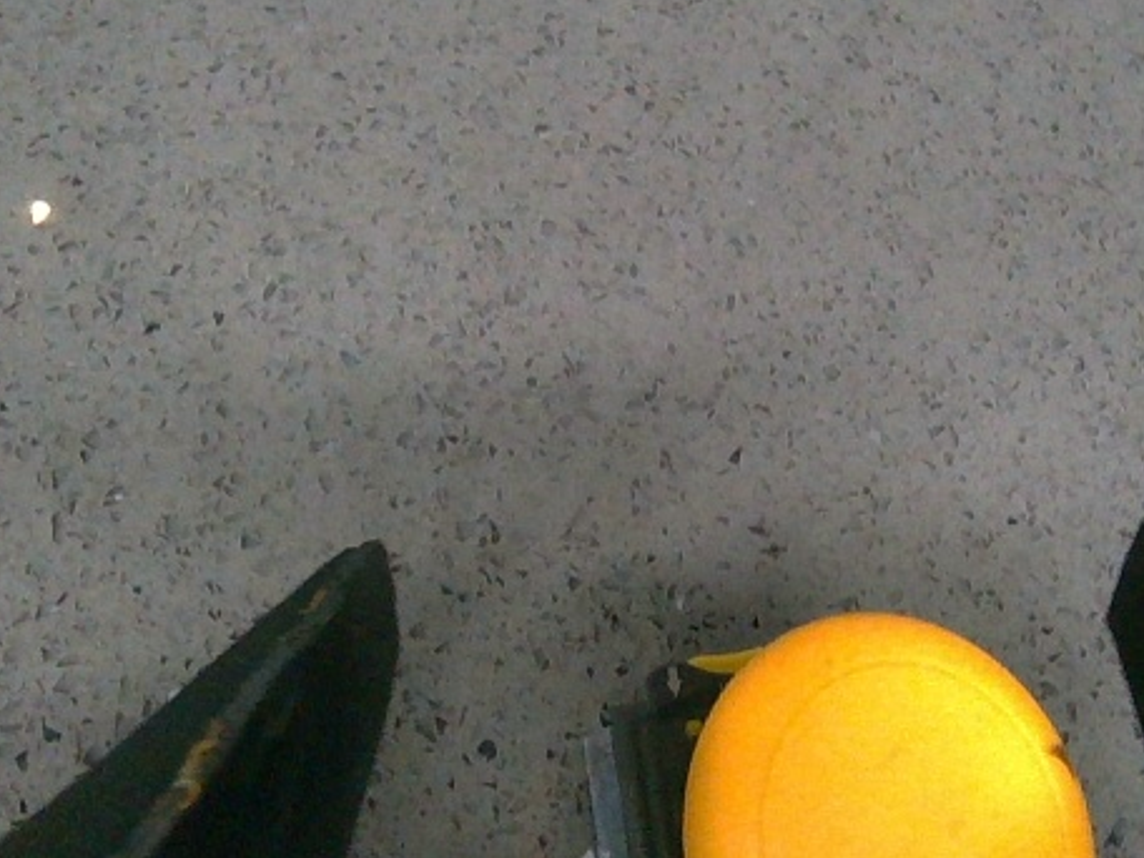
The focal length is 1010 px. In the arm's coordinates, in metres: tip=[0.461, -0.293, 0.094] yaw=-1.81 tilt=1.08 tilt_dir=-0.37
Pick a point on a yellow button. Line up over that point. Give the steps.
Yellow button: at (884, 794)
Where the gripper would land: (606, 678)
Offset right in the image ~ 0.007 m
Offset up in the image ~ -0.025 m
Image right, in the arm's axes = (cos(yaw), sin(yaw)) = (cos(-1.81), sin(-1.81)) = (-0.237, -0.972)
Image up, in the arm's axes = (-sin(yaw), cos(yaw)) = (0.972, -0.237)
Move = offset right * image right + offset up * image up = 0.007 * (-0.237, -0.972) + (-0.025) * (0.972, -0.237) = (-0.026, -0.001) m
Goal = tip + move = (0.461, -0.293) + (-0.026, -0.001) = (0.435, -0.294) m
Length of the move = sqrt((-0.026)**2 + (-0.001)**2) = 0.026 m
Lined up before the move (within 0.02 m)? 0.026 >= 0.02, so no
